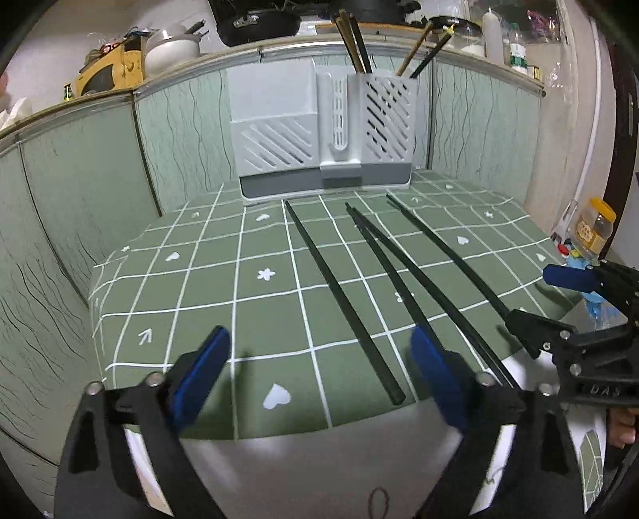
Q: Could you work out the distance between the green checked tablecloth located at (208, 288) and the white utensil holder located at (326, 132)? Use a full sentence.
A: The green checked tablecloth located at (208, 288) and the white utensil holder located at (326, 132) are 22.2 centimetres apart.
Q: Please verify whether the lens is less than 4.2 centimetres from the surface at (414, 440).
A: No
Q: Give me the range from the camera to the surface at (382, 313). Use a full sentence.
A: The estimated depth of the surface at (382, 313) from the camera is 15.7 centimetres.
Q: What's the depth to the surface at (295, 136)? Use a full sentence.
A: Seen from the camera, the surface at (295, 136) lies at a depth of 26.1 centimetres.
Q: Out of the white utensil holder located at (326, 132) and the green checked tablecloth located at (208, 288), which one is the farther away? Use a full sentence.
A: For the white utensil holder located at (326, 132) versus the green checked tablecloth located at (208, 288), the deeper object is the white utensil holder.
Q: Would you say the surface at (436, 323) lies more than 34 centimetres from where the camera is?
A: No
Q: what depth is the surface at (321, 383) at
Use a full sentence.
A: The surface at (321, 383) appears at a camera distance of 12.2 centimetres.
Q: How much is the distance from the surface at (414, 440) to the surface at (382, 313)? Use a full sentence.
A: The actual distance between the surface at (414, 440) and the surface at (382, 313) is close to 8.6 centimetres.
